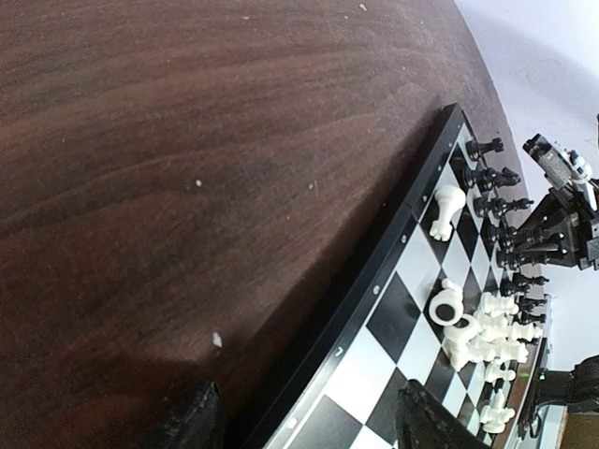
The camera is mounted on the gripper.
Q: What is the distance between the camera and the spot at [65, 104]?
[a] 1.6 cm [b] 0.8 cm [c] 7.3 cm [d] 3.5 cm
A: [c]
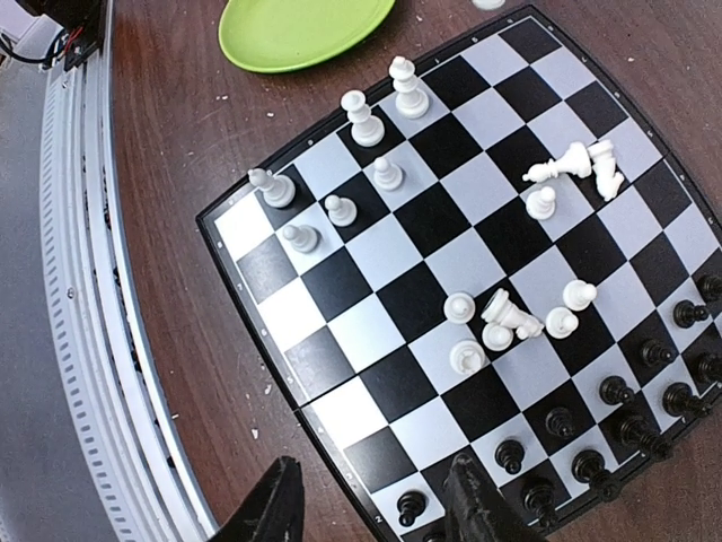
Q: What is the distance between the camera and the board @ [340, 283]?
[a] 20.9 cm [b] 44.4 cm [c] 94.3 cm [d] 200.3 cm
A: [a]
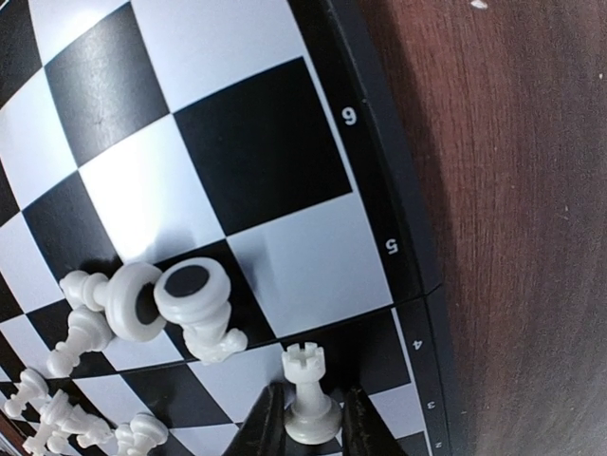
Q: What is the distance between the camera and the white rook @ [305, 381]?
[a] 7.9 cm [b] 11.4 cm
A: [a]
